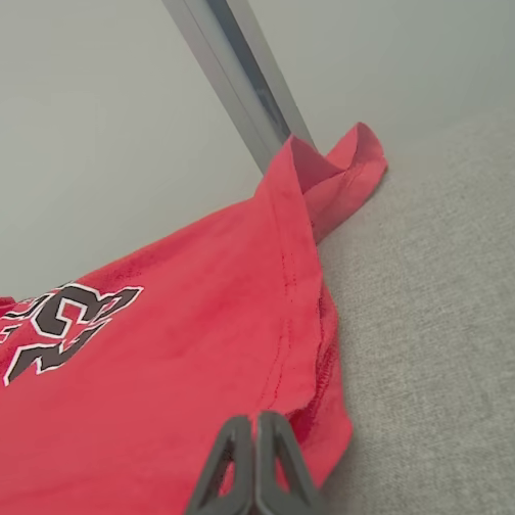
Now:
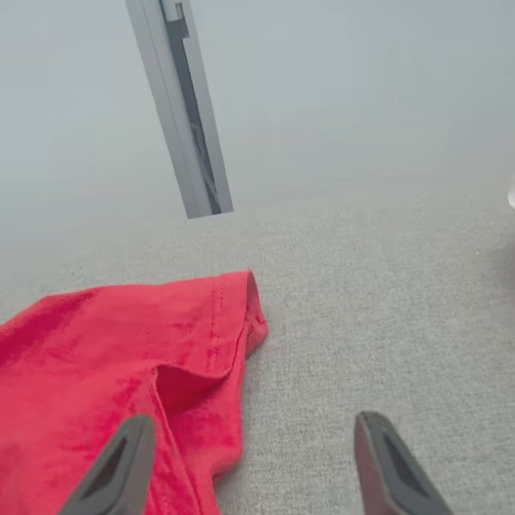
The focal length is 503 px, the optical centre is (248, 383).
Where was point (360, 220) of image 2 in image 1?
out of view
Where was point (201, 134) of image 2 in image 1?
[273, 98]
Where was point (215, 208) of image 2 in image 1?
hidden
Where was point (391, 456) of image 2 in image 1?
on the gripper
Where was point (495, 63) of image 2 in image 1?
out of view
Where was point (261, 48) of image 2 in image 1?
out of view
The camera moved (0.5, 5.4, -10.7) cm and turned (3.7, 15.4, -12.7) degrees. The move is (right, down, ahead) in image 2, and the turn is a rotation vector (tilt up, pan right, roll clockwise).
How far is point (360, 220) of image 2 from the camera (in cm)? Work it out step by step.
In image 1: out of view, so can't triangulate
Depth ≈ 35.8 cm
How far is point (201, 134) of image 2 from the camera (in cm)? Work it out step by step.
In image 1: (273, 98)
Lens distortion: small
With the camera's turn undone = (273, 98) rotated by (-3.7, -15.4, 12.7) degrees = (196, 135)
Shift in x = 196 - 201 = -5 px, too small to triangulate
Depth ≈ 67.4 cm
